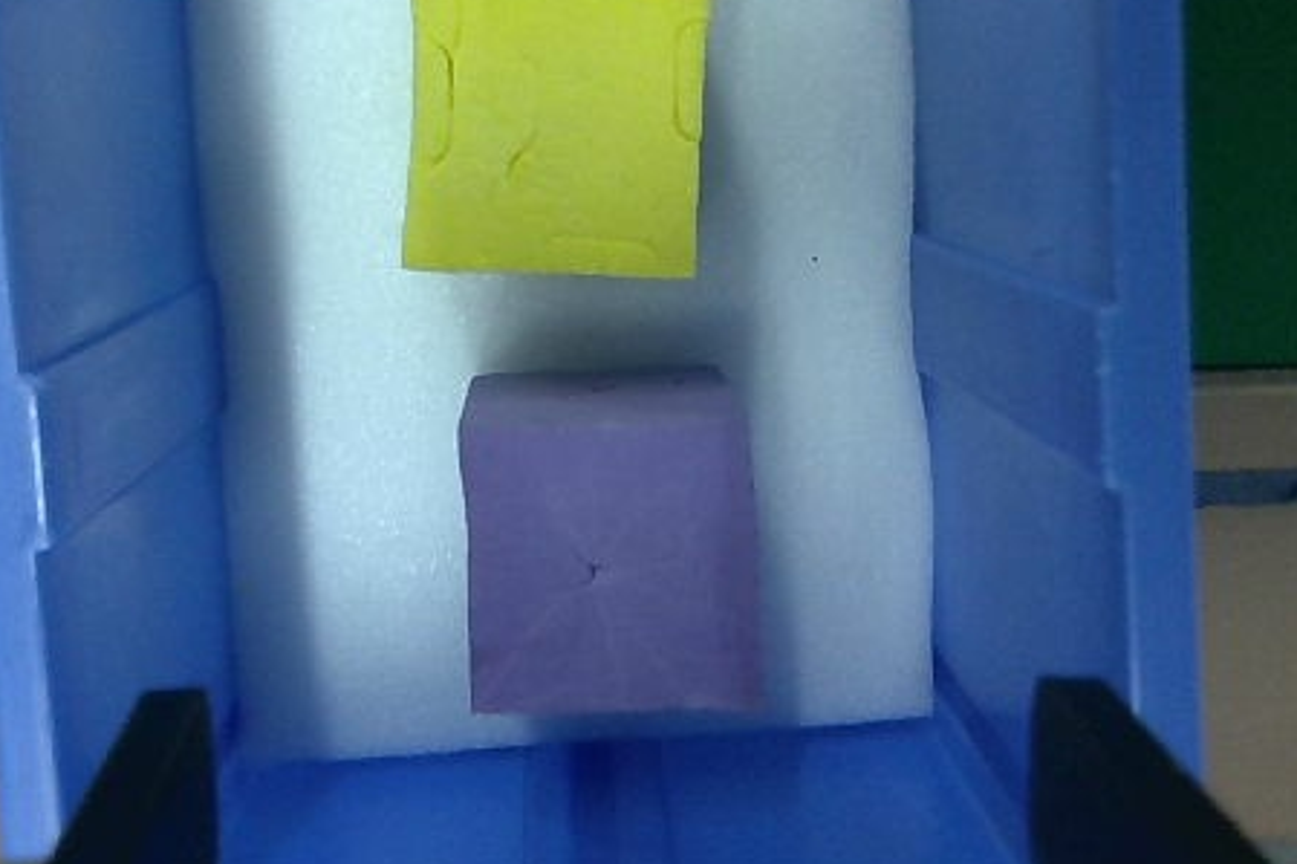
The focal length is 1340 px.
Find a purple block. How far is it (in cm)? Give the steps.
Location: (608, 541)
Edge pixels: (468, 547), (754, 541)
Span in the image = √((754 - 468)² + (547 - 541)²) = 286 px
True span ≈ 6.0 cm
Distance = focal length × true span / span in the image = 1340 × 6.0 / 286 = 28.1 cm
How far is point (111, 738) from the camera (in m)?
0.275
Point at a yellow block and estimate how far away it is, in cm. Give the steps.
Location: (553, 114)
Edge pixels: (415, 112), (703, 122)
Span in the image = √((703 - 415)² + (122 - 112)²) = 288 px
True span ≈ 5.9 cm
Distance = focal length × true span / span in the image = 1340 × 5.9 / 288 = 27.5 cm
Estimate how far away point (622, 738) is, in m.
0.349
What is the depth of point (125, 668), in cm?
28.2
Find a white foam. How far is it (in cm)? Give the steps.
Location: (298, 408)
Edge pixels: (212, 236), (907, 189)
Span in the image = √((907 - 212)² + (236 - 189)²) = 697 px
True span ≈ 16.9 cm
Distance = focal length × true span / span in the image = 1340 × 16.9 / 697 = 32.5 cm
